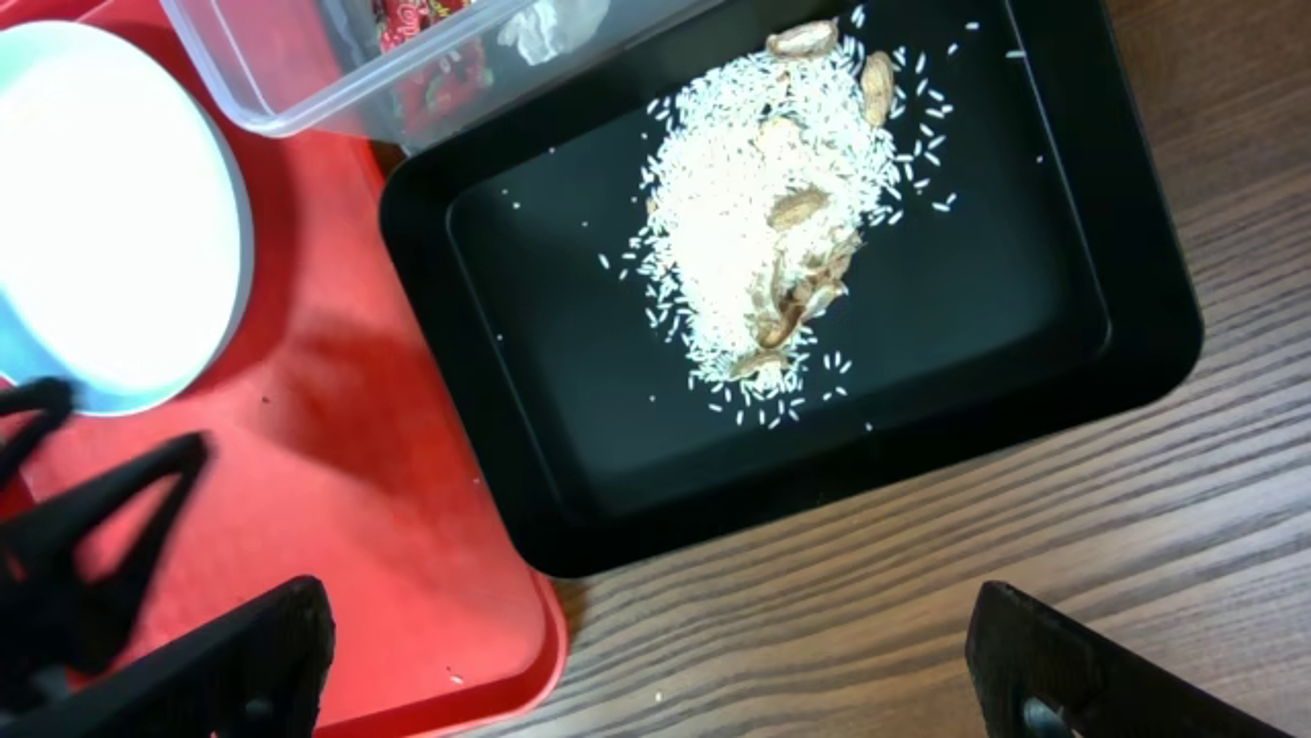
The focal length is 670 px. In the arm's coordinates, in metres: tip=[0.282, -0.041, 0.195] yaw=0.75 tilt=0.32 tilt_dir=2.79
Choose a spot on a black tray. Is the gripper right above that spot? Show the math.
Black tray: at (1017, 320)
Where the gripper would land: (719, 382)
Offset right in the picture ≈ 0.120 m
Offset up in the picture ≈ 0.030 m
Picture right, in the arm's axes = (cos(yaw), sin(yaw)) = (cos(0.75), sin(0.75)) = (0.732, 0.682)
Picture up, in the arm's axes = (-sin(yaw), cos(yaw)) = (-0.682, 0.732)
Move = offset right * picture right + offset up * picture up = 0.120 * (0.732, 0.682) + 0.030 * (-0.682, 0.732) = (0.067, 0.104) m
Target = tip + move = (0.282, -0.041) + (0.067, 0.104) = (0.349, 0.063) m
Length of the move = sqrt(0.067^2 + 0.104^2) = 0.124 m
Lined up (within 0.02 m)? 0.124 >= 0.02, so no
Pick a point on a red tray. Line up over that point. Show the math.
Red tray: at (343, 499)
Where the gripper would land: (719, 382)
Offset right in the picture ≈ -0.190 m
Offset up in the picture ≈ -0.068 m
Picture right, in the arm's axes = (cos(yaw), sin(yaw)) = (cos(0.75), sin(0.75)) = (0.732, 0.682)
Picture up, in the arm's axes = (-sin(yaw), cos(yaw)) = (-0.682, 0.732)
Move = offset right * picture right + offset up * picture up = -0.190 * (0.732, 0.682) + (-0.068) * (-0.682, 0.732) = (-0.093, -0.179) m
Target = tip + move = (0.282, -0.041) + (-0.093, -0.179) = (0.189, -0.220) m
Length of the move = sqrt((-0.093)^2 + (-0.179)^2) = 0.202 m
Lined up before the move (within 0.02 m)? 0.202 >= 0.02, so no
